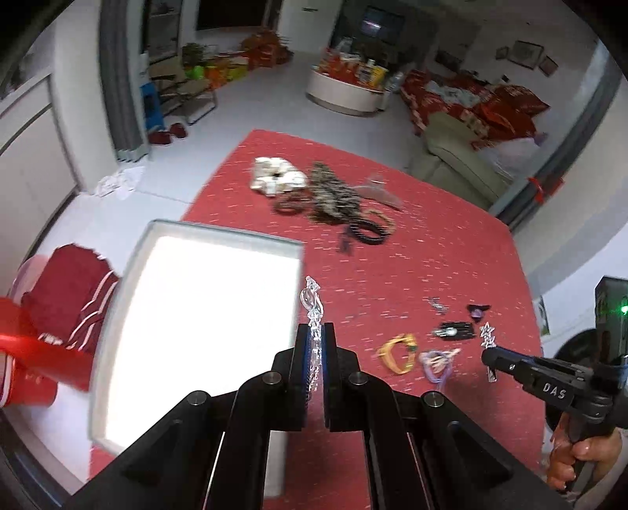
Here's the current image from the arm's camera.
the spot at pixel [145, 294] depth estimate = 24.5 centimeters
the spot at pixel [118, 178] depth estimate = 98.9 centimeters
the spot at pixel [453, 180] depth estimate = 104.9 centimeters
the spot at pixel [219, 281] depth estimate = 28.0 centimeters
